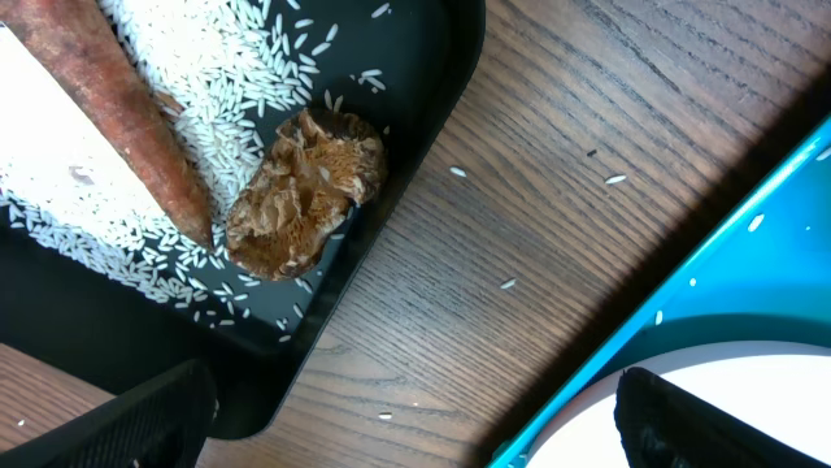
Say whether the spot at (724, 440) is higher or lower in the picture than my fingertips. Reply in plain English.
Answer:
In the picture, the spot at (724, 440) appears lower than the fingertips.
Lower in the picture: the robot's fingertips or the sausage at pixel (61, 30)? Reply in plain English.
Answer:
In the picture, the robot's fingertips appear lower than the sausage at pixel (61, 30).
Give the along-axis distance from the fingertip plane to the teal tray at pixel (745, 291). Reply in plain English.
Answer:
About 61 millimeters along the axis.
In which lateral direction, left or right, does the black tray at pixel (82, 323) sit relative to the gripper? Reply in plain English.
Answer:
Left, judging by the image.
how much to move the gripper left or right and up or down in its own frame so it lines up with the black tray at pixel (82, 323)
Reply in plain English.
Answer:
The gripper should go 137 millimeters to the left and 36 millimeters down.
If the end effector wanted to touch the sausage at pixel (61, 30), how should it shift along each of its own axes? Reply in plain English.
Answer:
In the end effector's own frame, reaching the sausage at pixel (61, 30) takes a move of 107 millimeters to the left, 72 millimeters up and 70 millimeters forward.
